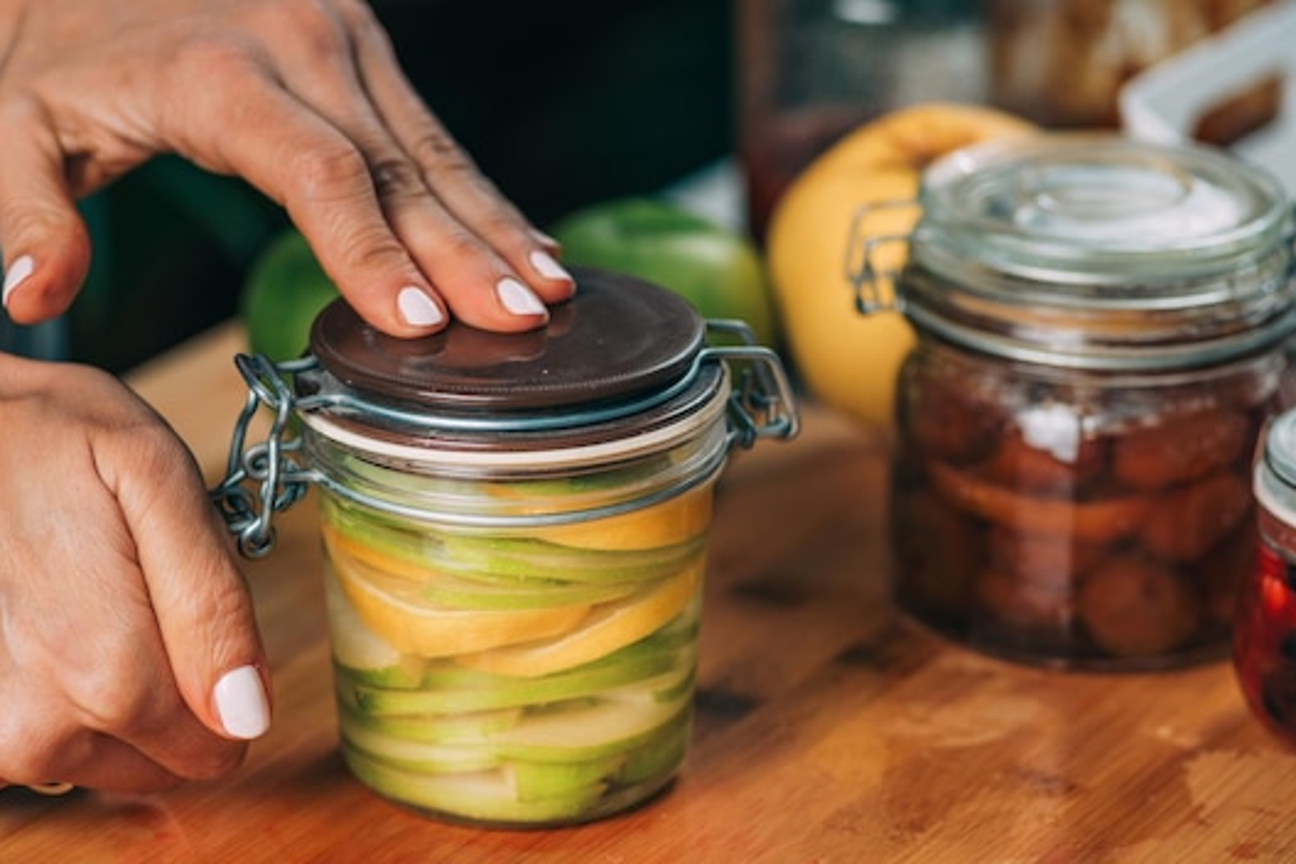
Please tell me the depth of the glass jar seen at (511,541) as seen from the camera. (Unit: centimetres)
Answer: About 76.5cm.
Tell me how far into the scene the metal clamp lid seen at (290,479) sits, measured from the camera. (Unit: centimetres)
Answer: 78.4cm, roughly.
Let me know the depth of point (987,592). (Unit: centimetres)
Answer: Maybe 88.1cm.
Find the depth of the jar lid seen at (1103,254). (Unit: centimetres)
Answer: Approximately 84.5cm.
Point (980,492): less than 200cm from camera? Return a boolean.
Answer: true
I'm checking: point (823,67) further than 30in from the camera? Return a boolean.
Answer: true
